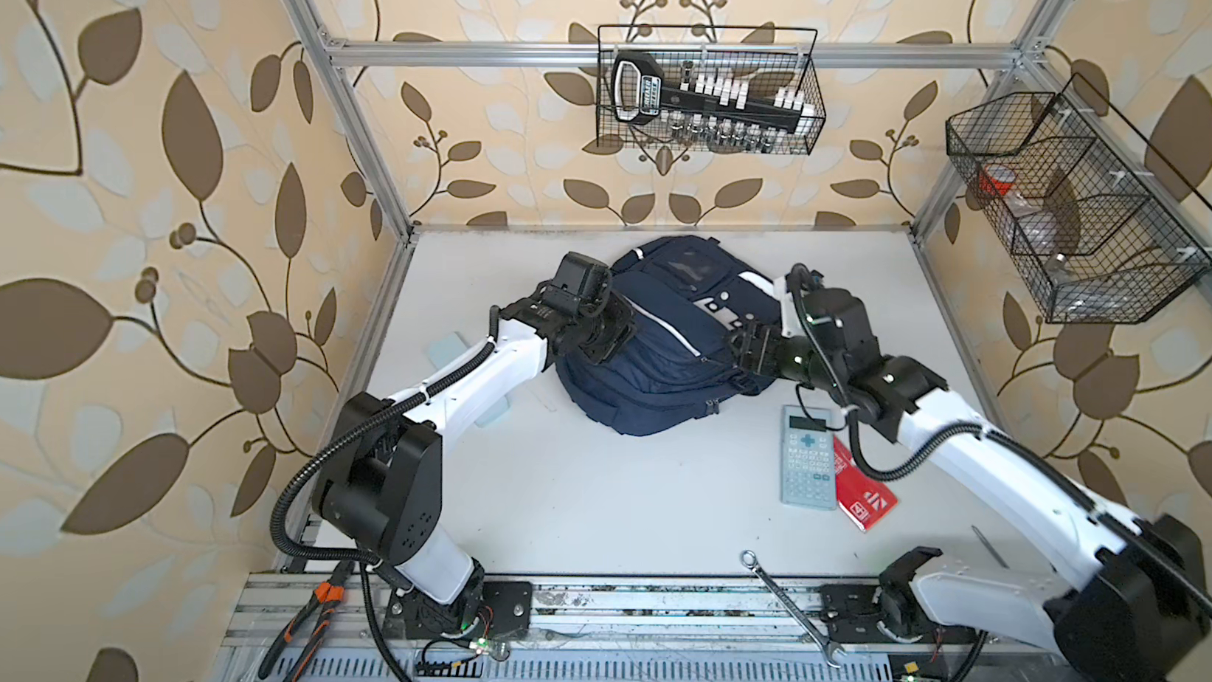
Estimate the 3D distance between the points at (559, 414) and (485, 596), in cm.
29.1
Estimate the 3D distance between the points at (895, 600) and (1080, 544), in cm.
29.7
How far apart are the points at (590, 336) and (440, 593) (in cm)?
34.6
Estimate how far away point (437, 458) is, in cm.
46.0
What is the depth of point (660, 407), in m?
0.84
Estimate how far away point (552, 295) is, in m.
0.69
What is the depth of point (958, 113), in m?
0.86
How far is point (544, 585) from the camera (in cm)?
78.9
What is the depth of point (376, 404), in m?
0.47
